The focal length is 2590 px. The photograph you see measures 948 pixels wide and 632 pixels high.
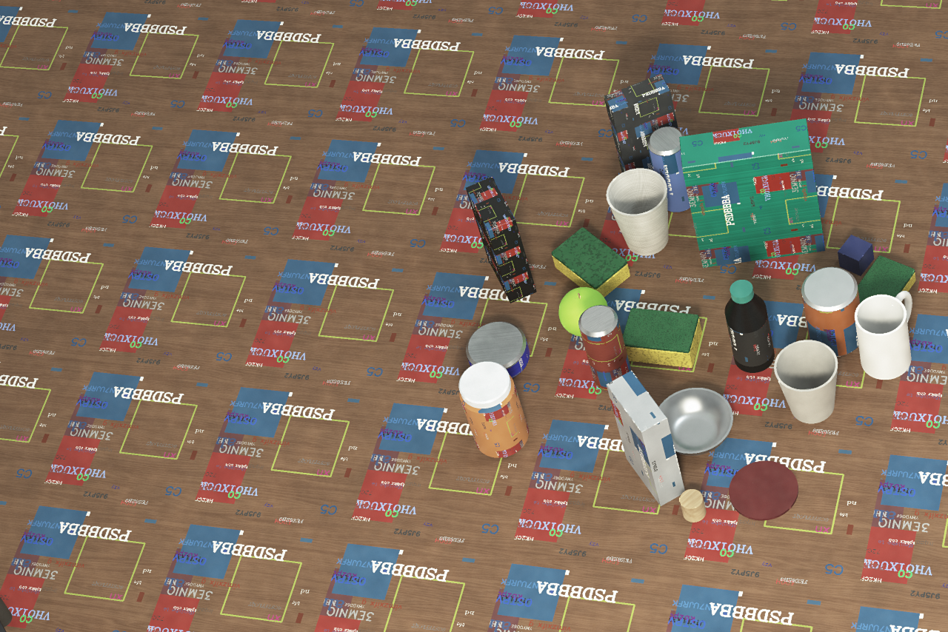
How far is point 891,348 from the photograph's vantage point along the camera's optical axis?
339.0cm

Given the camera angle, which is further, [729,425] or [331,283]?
[331,283]

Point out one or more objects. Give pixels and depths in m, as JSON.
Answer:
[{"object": "cup", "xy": [641, 209], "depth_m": 3.663}]

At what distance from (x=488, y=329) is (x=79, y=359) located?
24.16 inches

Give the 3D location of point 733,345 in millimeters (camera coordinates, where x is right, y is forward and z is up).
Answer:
(348, 3465, -40)

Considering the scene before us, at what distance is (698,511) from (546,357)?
354mm

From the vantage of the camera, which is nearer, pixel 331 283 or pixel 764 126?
pixel 764 126

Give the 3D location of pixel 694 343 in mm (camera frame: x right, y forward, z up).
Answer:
(299, 3510, -38)

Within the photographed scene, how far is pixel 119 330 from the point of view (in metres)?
3.76

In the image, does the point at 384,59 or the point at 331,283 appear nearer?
the point at 331,283

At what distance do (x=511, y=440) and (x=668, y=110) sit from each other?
53.6cm

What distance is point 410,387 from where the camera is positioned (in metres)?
3.59

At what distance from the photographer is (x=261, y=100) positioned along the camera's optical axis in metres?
3.98

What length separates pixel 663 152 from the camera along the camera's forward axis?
3583 mm

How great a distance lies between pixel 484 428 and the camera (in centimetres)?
343.2

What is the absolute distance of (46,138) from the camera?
4.03 meters

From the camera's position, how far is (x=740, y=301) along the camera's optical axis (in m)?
3.39

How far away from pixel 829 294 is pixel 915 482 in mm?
273
